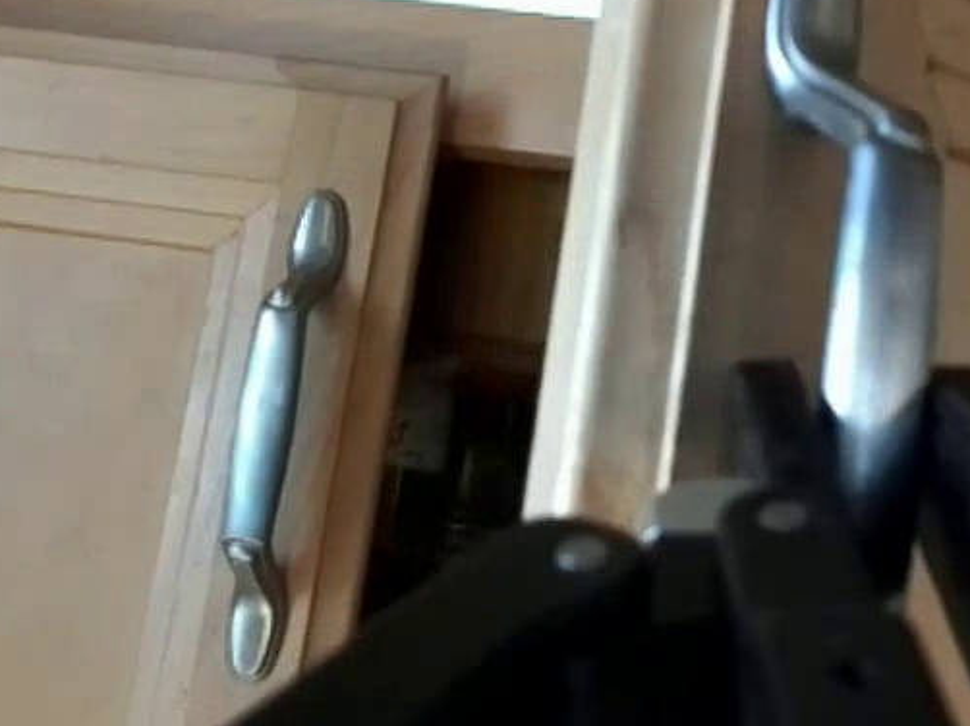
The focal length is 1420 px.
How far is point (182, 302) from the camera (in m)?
0.369
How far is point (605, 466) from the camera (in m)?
0.171
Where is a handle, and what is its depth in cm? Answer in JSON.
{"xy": [317, 248], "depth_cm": 36.0}
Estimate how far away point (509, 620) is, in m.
0.110
